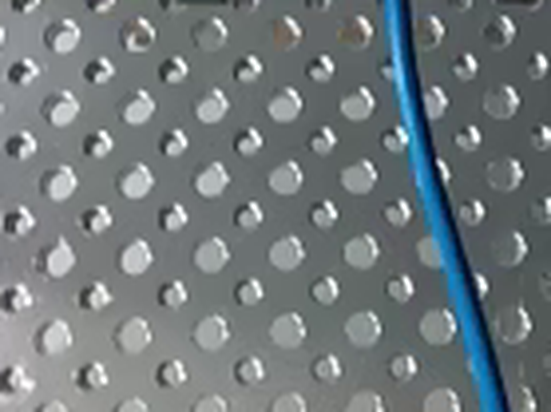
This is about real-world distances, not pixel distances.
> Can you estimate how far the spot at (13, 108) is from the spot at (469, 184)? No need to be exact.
0.12 metres
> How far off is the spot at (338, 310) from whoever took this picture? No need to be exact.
0.32 metres
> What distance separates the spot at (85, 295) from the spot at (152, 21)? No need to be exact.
0.08 metres
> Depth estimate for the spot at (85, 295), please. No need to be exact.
0.33 metres
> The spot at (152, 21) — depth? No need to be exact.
0.33 metres
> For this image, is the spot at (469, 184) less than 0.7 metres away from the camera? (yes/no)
yes
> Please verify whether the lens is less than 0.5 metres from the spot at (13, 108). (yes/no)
yes
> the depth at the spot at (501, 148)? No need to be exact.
0.32 metres
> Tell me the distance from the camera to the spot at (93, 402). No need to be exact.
0.32 metres
